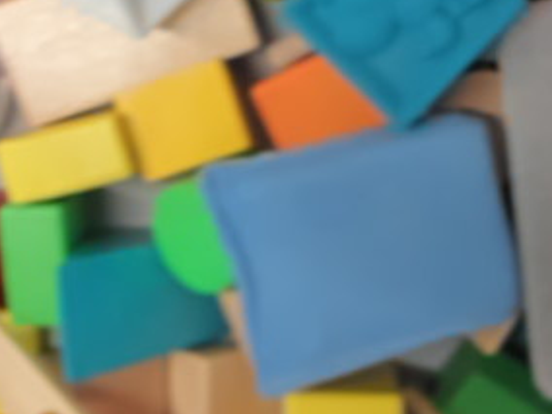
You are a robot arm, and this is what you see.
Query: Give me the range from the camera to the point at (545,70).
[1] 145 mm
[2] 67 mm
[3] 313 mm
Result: [3]
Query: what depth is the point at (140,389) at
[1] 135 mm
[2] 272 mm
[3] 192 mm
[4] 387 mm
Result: [4]
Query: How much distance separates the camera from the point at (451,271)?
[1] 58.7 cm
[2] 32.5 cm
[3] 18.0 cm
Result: [2]
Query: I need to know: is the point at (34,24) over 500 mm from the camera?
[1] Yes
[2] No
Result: [2]
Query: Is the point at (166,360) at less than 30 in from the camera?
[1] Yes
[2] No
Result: [1]
